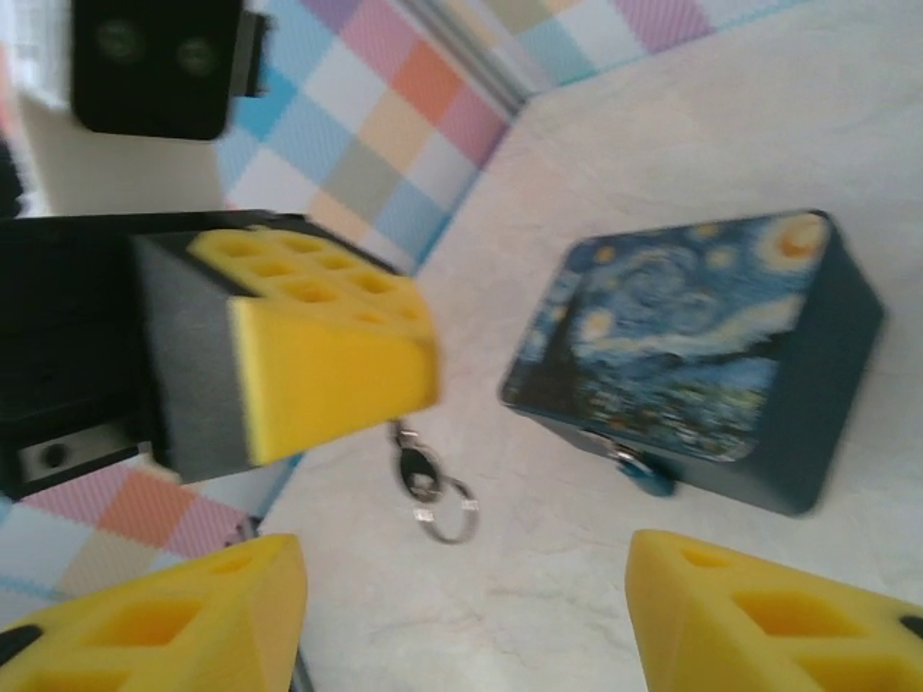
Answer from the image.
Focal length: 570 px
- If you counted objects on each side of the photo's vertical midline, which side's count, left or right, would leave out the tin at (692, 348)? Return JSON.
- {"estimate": "left"}
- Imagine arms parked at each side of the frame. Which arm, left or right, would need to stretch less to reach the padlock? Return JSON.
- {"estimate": "right"}
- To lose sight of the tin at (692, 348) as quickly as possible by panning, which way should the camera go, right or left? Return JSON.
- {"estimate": "left"}
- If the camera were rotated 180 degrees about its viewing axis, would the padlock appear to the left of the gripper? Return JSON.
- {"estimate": "yes"}
